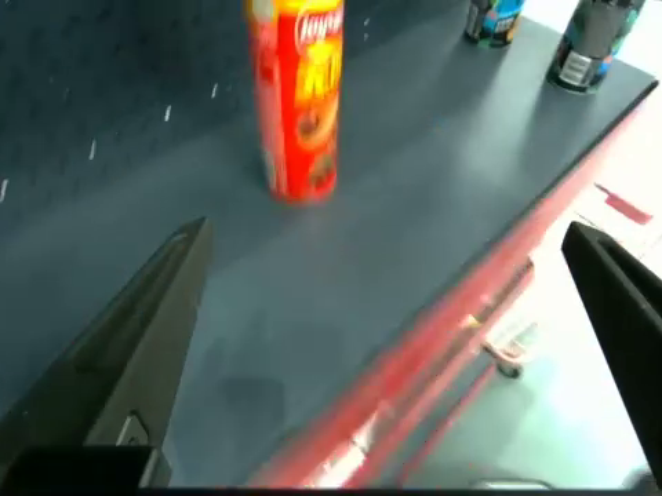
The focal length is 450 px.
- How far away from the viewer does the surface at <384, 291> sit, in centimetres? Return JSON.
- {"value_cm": 35.8}
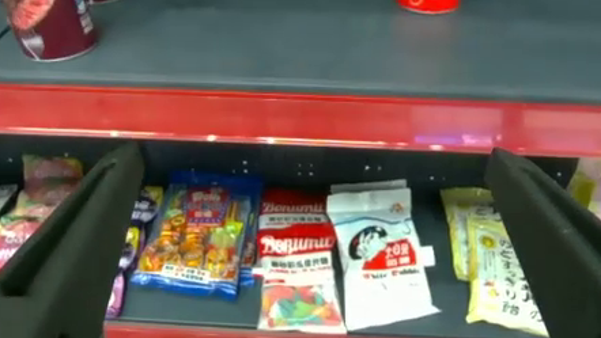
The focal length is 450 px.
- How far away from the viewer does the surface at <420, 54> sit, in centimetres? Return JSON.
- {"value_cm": 39.3}
